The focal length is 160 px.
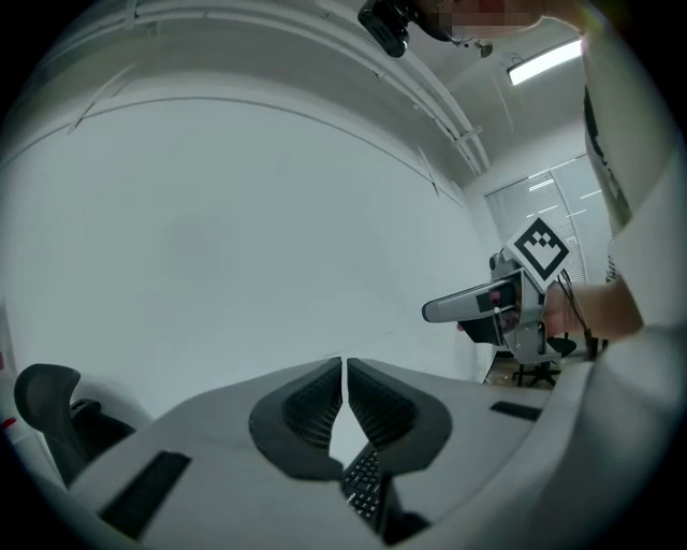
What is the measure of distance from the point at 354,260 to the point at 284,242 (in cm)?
24.3

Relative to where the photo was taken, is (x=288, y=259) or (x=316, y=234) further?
(x=316, y=234)

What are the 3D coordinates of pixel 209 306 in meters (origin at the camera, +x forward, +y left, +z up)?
(0.316, 0.313, -0.073)

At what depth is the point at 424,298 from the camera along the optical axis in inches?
29.38

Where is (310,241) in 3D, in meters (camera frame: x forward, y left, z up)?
(0.487, 0.099, 0.107)

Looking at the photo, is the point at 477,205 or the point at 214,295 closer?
the point at 214,295

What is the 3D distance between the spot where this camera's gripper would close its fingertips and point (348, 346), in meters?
0.41

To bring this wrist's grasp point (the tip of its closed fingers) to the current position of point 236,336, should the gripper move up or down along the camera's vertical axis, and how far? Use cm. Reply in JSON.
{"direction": "down", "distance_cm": 9.4}

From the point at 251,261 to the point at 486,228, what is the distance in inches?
95.97

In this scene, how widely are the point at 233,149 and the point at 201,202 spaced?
0.22 m

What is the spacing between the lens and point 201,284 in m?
0.31

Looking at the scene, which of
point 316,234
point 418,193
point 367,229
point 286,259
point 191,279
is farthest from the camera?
point 418,193

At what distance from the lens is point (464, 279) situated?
3.595ft

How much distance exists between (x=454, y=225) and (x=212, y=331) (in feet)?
5.49

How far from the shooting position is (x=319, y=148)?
572 millimetres

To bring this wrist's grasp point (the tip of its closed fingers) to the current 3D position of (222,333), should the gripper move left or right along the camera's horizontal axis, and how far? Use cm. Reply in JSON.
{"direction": "left", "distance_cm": 29.1}

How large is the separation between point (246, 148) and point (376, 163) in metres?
0.64

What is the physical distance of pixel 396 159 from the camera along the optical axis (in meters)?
0.91

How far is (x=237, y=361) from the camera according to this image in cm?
32.4

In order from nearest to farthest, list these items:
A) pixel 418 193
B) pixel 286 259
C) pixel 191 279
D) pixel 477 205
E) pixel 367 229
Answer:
pixel 191 279
pixel 286 259
pixel 367 229
pixel 418 193
pixel 477 205

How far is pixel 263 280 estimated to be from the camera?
396mm

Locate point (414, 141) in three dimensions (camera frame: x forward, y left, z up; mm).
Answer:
(1279, -728, 1361)

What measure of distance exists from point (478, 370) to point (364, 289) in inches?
56.54

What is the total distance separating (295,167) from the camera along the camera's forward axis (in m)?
0.50

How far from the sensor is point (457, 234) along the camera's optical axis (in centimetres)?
121.2

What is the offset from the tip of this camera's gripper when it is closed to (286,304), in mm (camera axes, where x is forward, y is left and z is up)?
(306, 159, -24)

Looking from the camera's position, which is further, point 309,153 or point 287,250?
point 309,153
